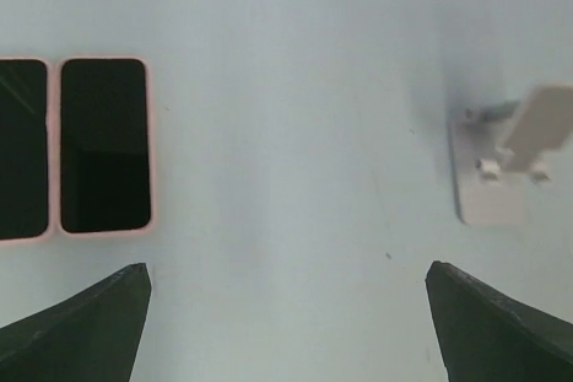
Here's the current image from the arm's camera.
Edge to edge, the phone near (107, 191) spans 0.068 m.
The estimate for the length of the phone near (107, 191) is 0.144 m.
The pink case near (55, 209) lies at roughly 0.362 m from the camera.
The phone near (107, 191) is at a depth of 0.372 m.
